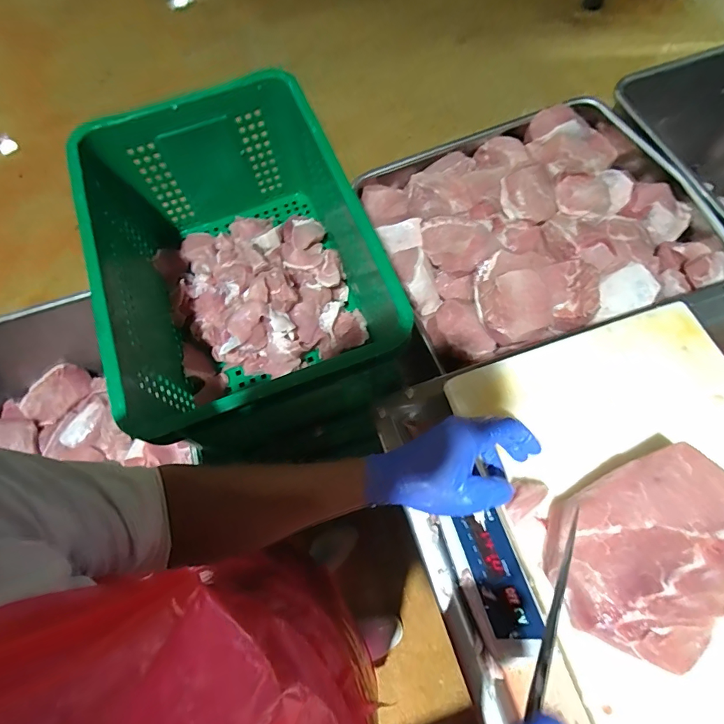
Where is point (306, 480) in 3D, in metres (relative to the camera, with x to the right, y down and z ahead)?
(-0.050, 0.105, 0.371)

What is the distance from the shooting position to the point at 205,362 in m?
0.741

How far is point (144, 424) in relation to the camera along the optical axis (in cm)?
46.3

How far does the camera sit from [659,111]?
1.216 meters

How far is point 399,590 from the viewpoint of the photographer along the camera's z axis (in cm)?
124.7

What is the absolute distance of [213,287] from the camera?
74.9 cm

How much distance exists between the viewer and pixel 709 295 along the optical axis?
26.85 inches

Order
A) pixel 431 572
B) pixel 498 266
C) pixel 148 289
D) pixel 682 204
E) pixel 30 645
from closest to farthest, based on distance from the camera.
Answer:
1. pixel 30 645
2. pixel 431 572
3. pixel 148 289
4. pixel 498 266
5. pixel 682 204

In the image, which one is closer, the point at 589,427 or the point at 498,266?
the point at 589,427

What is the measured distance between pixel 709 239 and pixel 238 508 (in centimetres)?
116.0

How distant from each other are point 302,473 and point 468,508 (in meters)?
0.148

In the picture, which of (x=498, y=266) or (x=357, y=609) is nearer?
(x=498, y=266)

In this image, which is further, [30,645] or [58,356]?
[58,356]

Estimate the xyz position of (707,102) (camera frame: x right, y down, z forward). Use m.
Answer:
(1.035, -0.777, 1.251)

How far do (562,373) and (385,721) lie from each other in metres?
1.208

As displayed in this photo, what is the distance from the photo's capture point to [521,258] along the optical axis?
856 mm

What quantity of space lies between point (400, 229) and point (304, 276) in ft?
0.872

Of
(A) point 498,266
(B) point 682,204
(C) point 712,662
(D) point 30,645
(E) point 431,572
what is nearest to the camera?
(D) point 30,645

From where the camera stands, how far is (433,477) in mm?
349

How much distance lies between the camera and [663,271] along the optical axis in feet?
2.985

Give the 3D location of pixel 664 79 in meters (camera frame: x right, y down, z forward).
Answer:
(0.801, -0.749, 1.105)

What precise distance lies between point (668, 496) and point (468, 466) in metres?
0.179

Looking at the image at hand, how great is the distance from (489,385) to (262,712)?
357mm
